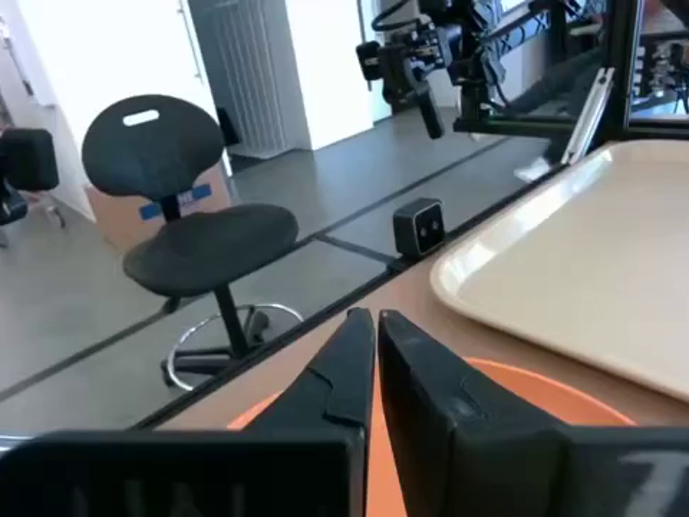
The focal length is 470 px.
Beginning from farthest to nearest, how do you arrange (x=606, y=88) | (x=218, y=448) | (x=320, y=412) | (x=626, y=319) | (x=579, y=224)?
(x=606, y=88) → (x=579, y=224) → (x=626, y=319) → (x=320, y=412) → (x=218, y=448)

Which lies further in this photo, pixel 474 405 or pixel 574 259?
pixel 574 259

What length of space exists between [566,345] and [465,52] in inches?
25.31

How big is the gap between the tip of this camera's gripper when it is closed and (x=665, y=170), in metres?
0.595

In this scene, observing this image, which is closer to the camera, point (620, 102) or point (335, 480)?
point (335, 480)

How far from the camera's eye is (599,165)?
0.573m

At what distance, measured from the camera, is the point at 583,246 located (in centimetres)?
42.9

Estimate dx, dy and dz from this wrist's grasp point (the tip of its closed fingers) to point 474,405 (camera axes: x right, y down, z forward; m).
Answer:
(0.008, 0.001, -0.046)

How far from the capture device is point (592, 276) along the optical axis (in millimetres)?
381

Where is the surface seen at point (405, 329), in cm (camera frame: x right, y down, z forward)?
(1.2, 1.4, 9.3)

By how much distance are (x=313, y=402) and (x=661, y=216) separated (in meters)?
0.509

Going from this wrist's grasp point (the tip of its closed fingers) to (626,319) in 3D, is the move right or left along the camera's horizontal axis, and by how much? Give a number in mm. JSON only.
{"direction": "right", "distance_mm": 192}

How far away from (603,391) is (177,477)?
0.308m

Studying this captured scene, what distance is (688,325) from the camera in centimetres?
31.6

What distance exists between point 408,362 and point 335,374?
1.3 cm

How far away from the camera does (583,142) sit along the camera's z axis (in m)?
0.628

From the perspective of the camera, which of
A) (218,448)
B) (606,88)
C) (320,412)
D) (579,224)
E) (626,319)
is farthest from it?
(606,88)

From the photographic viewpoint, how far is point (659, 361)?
289mm

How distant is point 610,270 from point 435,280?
0.473 feet

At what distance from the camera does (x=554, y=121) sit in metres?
0.736

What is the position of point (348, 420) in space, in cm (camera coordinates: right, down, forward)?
(0.0, 2.1, 5.9)

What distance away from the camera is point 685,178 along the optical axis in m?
0.524

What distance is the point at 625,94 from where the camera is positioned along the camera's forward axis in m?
0.657

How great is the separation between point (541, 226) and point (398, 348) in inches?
17.38

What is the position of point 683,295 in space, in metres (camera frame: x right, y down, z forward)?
(0.252, 0.027, 0.343)

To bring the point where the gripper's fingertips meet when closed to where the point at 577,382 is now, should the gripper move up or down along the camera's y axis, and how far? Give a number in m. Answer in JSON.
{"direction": "down", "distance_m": 0.060}

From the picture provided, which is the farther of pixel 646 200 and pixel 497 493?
pixel 646 200
